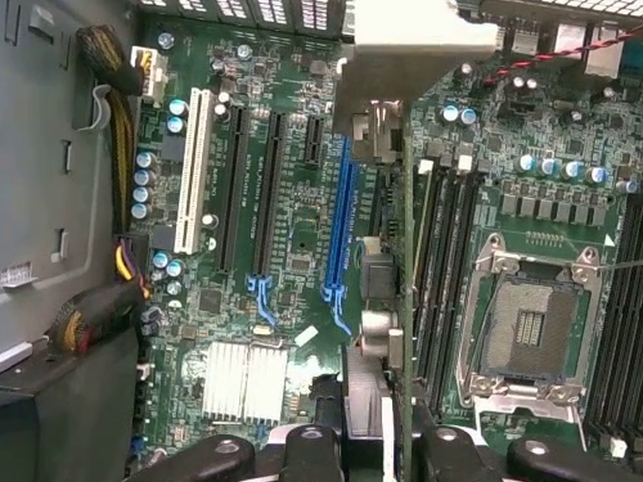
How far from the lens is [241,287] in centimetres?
28.5

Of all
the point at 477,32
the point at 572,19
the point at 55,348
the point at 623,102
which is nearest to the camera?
the point at 477,32

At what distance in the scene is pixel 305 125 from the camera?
0.277 meters

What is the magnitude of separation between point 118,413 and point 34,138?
13.6 cm

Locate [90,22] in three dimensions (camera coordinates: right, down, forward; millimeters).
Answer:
(-101, -96, 225)

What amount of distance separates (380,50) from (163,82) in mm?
214

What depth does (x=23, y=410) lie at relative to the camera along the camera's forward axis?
17.0 centimetres

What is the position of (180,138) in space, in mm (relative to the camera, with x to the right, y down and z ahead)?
(-74, -54, 271)

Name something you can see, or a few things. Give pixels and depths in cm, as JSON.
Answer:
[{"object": "gpu", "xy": [382, 140], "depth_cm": 11.8}, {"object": "bare CPU socket", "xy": [534, 320], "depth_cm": 28.6}, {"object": "heatsink", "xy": [244, 381], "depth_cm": 28.6}]

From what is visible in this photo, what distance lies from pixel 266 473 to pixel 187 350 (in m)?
0.199

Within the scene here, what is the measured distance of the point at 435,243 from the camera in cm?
28.1

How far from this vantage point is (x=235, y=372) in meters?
0.285

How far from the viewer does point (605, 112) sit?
0.276 m

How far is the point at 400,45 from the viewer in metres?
0.081

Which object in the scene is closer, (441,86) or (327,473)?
(327,473)

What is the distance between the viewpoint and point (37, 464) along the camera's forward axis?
0.176 metres

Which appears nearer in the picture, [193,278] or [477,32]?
[477,32]

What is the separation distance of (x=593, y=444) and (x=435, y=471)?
253 mm
